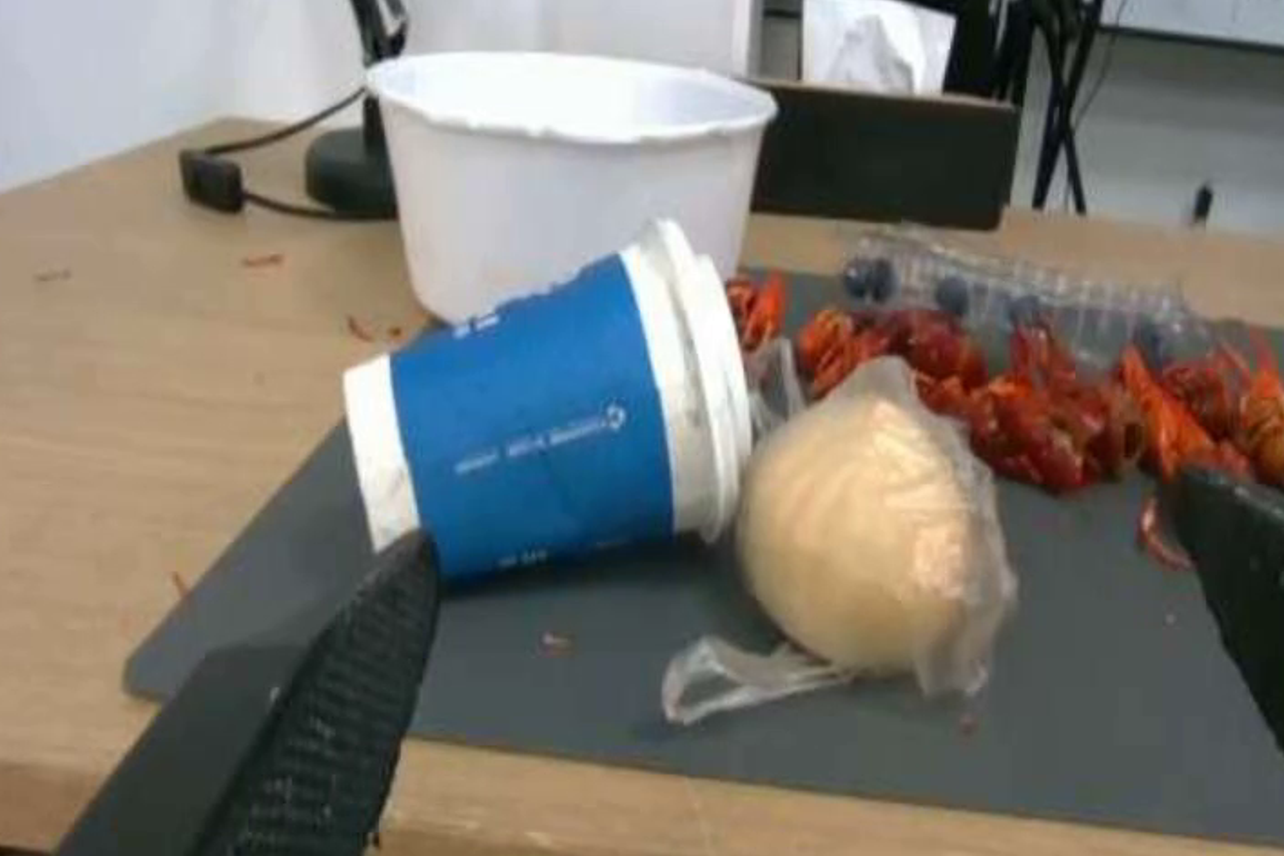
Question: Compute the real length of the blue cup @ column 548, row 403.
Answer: 0.125 metres.

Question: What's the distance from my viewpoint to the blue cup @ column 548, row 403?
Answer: 0.282 metres.

